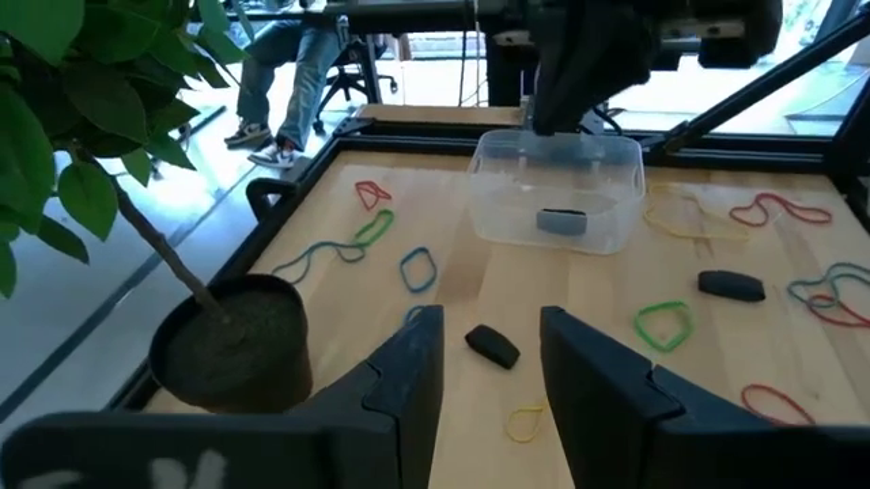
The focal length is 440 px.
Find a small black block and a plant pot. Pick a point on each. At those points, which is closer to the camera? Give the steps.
Small black block: at (487, 341), depth: about 41.6 cm
Plant pot: at (231, 366), depth: about 34.0 cm
Comparison: 34.0 < 41.6
Closer: plant pot
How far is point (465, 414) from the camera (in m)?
0.381
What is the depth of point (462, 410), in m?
0.384
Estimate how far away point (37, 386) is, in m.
1.475
